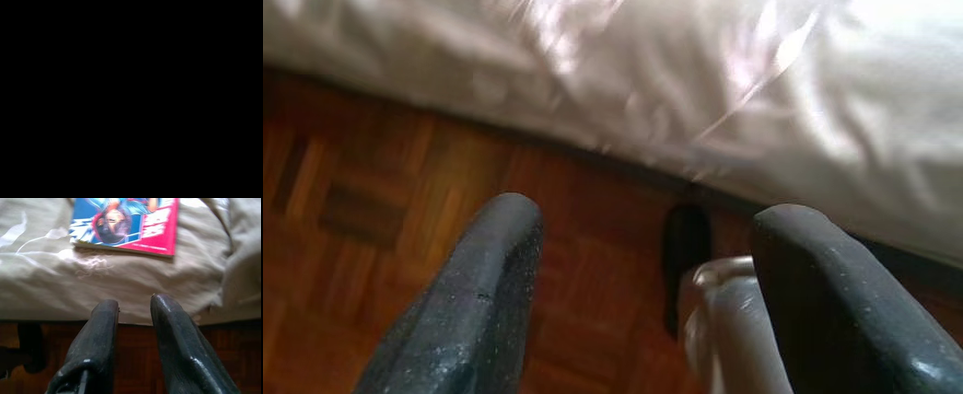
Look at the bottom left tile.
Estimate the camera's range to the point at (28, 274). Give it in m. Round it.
Close to 0.23 m.
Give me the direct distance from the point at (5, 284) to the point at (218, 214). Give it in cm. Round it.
Straight line: 33 cm.
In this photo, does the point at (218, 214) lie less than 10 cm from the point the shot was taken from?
no
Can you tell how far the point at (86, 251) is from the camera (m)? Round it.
Approximately 0.23 m.
